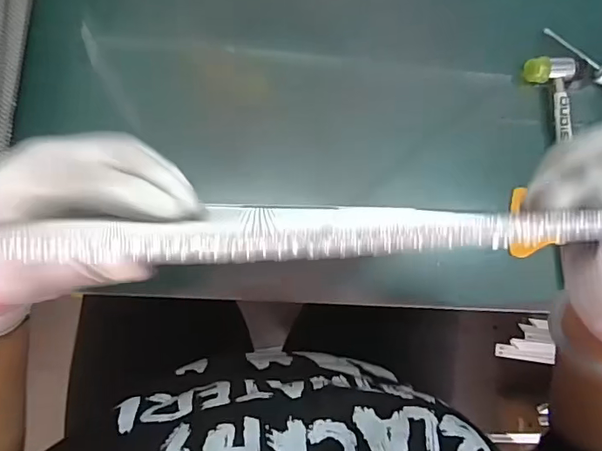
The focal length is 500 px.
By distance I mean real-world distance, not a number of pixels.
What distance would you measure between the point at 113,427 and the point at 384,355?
1.359 feet

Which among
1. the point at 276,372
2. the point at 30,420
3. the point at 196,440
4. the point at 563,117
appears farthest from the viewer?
the point at 30,420

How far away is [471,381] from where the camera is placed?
1126mm

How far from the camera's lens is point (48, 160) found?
9.36 inches

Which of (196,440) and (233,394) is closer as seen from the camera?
(196,440)

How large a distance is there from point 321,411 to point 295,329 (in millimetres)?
408

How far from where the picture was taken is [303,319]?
0.712m

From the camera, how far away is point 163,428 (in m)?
0.289

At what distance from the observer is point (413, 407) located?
0.305 metres

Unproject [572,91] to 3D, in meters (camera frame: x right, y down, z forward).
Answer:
(0.313, -0.154, 0.579)

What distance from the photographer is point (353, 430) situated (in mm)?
297

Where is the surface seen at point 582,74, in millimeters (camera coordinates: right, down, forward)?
(294, -158, 525)

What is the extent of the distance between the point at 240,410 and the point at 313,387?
51 mm

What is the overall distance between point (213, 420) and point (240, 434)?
0.73 inches

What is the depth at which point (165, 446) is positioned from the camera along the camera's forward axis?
0.270 m

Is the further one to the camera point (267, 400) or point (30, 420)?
point (30, 420)

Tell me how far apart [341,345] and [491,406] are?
2.017 feet

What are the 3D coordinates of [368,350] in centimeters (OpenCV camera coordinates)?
(8.8, 16.2, 64.8)

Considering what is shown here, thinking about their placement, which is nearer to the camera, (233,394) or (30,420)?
(233,394)

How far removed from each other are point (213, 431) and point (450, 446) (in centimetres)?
13.5

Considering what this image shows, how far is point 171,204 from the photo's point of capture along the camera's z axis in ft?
0.784

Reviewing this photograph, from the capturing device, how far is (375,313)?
650 millimetres

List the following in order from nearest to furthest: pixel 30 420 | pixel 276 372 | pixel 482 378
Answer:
pixel 276 372
pixel 30 420
pixel 482 378
